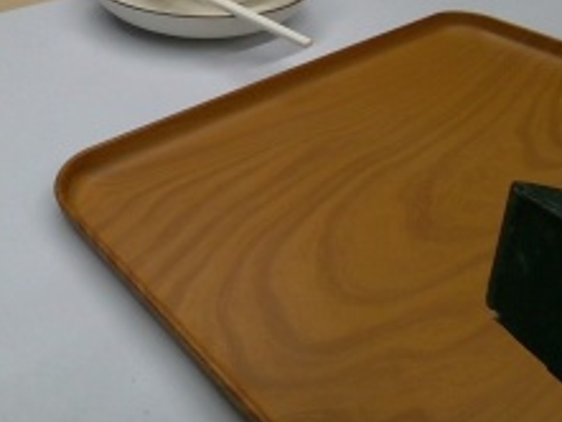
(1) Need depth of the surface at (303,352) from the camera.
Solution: Estimated at 0.210 m.
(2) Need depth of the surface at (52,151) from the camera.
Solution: Estimated at 0.281 m.
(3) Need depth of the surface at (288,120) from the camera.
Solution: Estimated at 0.329 m.
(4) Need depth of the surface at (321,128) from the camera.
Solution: Estimated at 0.328 m.
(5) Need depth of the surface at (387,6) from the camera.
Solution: Estimated at 0.500 m.
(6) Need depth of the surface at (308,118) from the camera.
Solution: Estimated at 0.334 m.
